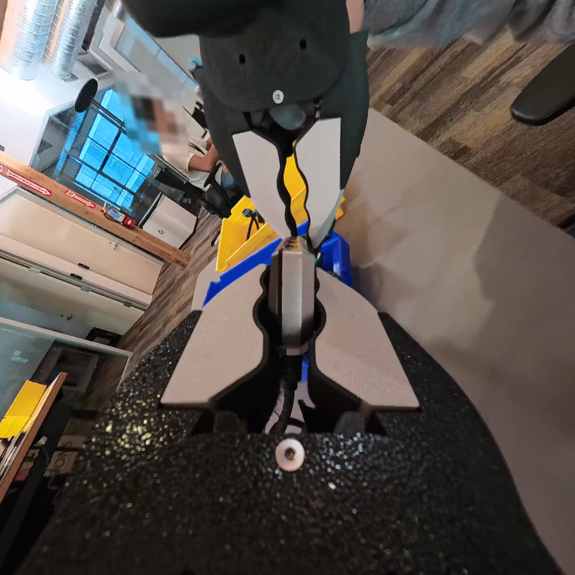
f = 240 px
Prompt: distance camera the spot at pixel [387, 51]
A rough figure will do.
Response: The spot at pixel [387, 51] sits about 8 feet away.

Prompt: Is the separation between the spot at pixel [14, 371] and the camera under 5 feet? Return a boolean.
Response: False

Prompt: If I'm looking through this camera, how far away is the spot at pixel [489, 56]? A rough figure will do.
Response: Around 4 feet.

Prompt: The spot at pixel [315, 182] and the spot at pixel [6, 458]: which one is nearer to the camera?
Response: I'd say the spot at pixel [315, 182].

